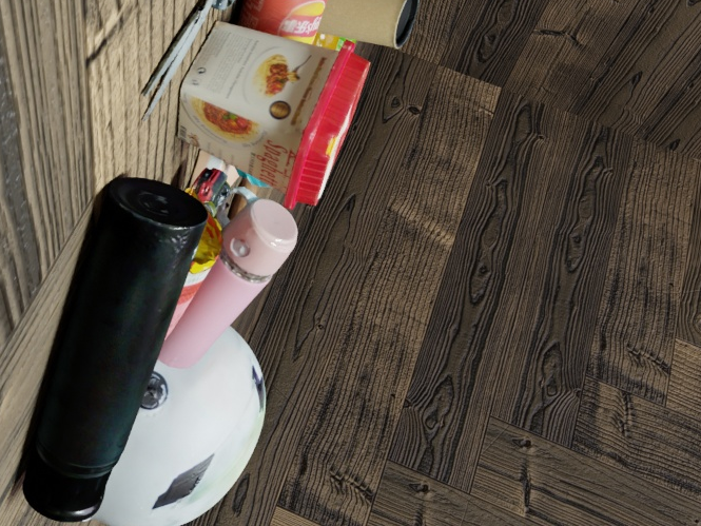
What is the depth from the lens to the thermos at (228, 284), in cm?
92.3
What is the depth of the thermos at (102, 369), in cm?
66.9
